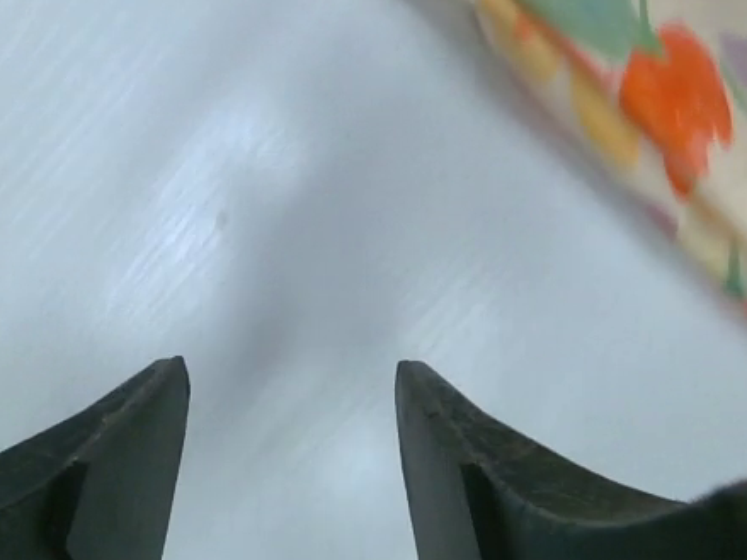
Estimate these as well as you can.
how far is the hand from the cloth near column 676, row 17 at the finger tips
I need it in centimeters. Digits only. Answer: 13.9
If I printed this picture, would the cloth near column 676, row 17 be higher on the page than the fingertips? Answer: yes
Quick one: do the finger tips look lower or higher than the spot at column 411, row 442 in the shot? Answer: higher
